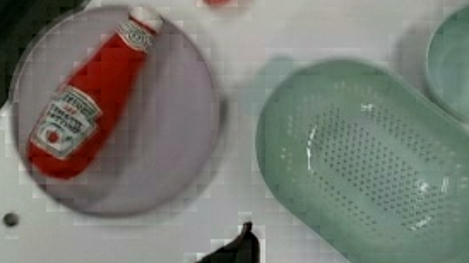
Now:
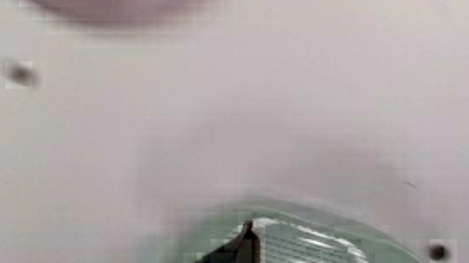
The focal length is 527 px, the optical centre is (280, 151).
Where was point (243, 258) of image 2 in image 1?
on the gripper
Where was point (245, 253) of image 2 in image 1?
on the gripper
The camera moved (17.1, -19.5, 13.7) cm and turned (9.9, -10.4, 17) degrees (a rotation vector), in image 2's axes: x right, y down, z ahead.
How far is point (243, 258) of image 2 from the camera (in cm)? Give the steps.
Same point in image 1: it moves with the camera, so can't triangulate
Estimated depth ≈ 13.3 cm
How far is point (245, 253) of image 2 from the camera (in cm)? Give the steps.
Same point in image 1: it moves with the camera, so can't triangulate
Estimated depth ≈ 13.6 cm
